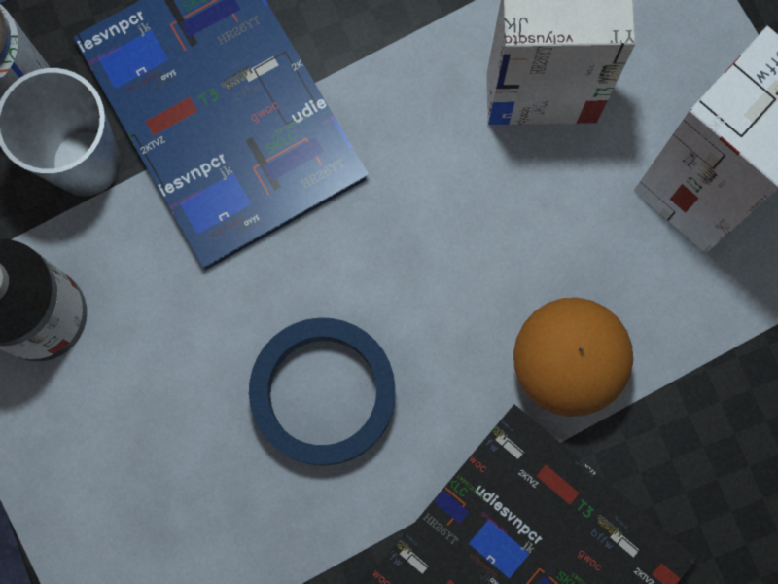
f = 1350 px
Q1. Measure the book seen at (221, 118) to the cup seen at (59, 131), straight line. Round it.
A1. ~12 centimeters

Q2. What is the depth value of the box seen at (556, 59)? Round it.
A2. ~86 centimeters

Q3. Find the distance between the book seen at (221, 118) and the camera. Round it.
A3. ~99 centimeters

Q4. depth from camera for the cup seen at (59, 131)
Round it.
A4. ~98 centimeters

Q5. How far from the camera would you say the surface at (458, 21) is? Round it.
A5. ~101 centimeters

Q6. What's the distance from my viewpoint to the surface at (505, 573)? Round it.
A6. ~93 centimeters

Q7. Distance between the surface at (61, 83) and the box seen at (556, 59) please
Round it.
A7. ~33 centimeters

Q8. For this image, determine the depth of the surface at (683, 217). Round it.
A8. ~96 centimeters

